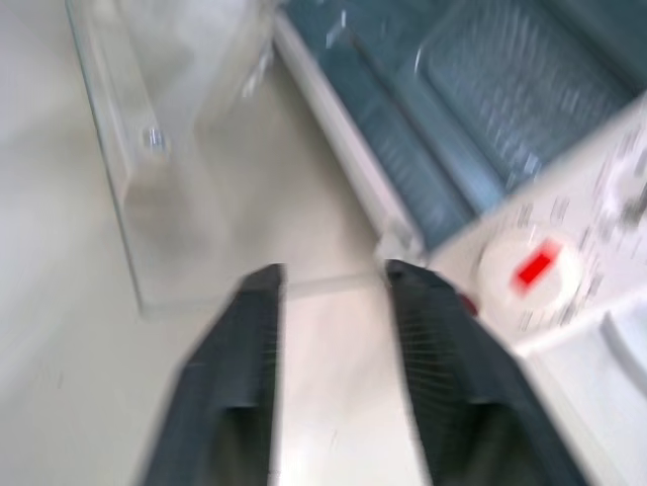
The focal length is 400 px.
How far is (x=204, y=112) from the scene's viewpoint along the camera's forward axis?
0.267 m

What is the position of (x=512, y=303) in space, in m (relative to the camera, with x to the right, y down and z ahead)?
(0.092, 0.029, 0.187)

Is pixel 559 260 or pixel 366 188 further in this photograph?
pixel 366 188

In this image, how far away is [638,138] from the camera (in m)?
0.158

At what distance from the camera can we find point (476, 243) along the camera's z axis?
0.680 ft

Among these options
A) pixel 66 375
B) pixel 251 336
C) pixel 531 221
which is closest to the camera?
pixel 251 336

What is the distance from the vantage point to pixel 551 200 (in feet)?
0.599

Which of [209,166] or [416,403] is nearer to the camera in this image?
[416,403]

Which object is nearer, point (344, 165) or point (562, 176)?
point (562, 176)

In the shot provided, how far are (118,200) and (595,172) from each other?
0.217 m

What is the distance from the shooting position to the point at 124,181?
199mm

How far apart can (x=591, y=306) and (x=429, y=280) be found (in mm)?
138

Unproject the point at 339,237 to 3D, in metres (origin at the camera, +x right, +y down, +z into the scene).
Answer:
(0.013, -0.003, 0.256)

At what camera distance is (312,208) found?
26.2 cm

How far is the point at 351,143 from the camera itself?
245 millimetres

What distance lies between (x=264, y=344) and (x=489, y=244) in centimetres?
16.6

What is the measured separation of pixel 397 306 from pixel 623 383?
32.9 centimetres

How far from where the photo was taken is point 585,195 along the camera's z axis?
172 millimetres

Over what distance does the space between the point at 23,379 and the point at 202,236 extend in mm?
97

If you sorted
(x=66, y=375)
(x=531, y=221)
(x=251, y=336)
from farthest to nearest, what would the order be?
(x=531, y=221)
(x=66, y=375)
(x=251, y=336)

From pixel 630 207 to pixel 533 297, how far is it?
0.053 metres

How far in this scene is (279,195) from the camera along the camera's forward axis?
25.5cm

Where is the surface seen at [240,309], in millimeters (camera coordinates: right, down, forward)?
(-15, 13, 75)
